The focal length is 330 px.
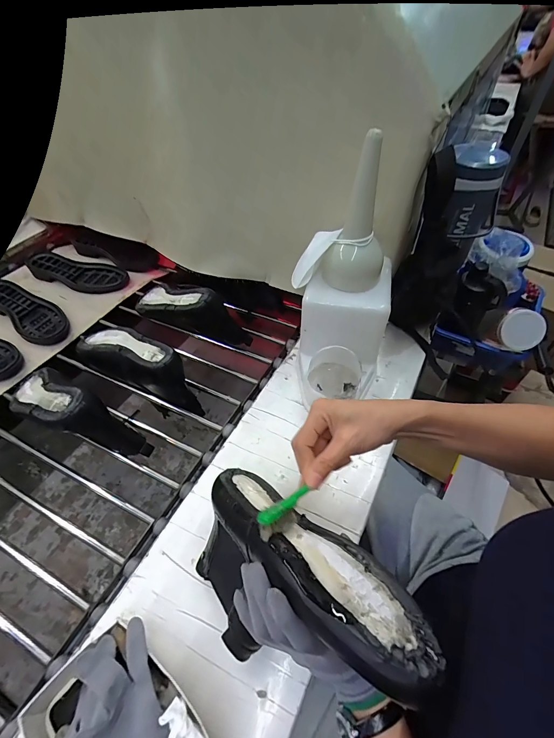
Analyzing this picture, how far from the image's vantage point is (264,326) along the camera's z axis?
0.787 metres

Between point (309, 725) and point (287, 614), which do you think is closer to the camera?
point (287, 614)

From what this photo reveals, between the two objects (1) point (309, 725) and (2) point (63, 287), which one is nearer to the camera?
(1) point (309, 725)

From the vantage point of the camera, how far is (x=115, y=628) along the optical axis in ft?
1.102

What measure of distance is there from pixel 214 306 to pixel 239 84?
33.8 cm

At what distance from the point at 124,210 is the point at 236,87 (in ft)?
1.449

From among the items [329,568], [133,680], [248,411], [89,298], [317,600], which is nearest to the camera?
[317,600]

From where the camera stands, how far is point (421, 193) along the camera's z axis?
53.9 cm

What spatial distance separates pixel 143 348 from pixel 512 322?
0.796 m

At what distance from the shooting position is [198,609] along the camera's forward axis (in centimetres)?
38.9

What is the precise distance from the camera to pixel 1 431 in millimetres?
585

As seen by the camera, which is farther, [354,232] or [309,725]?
[354,232]

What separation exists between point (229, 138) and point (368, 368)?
0.439m

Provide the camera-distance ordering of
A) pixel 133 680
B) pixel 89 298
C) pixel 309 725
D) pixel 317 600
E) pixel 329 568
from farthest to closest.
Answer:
pixel 89 298 > pixel 309 725 > pixel 133 680 > pixel 329 568 > pixel 317 600

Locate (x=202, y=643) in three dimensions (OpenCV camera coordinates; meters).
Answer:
(-0.082, 0.303, 0.369)

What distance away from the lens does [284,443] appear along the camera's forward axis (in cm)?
52.2

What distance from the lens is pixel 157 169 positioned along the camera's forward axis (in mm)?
691

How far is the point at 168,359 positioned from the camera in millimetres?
561

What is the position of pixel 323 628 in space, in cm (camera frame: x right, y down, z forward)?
(3.1, 17.5, 22.5)

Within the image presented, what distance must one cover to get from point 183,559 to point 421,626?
0.970ft

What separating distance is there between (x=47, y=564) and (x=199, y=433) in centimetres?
34.6

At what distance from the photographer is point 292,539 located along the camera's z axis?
0.921 ft

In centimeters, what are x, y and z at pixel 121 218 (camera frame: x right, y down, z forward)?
(-38.4, -37.1, 82.5)
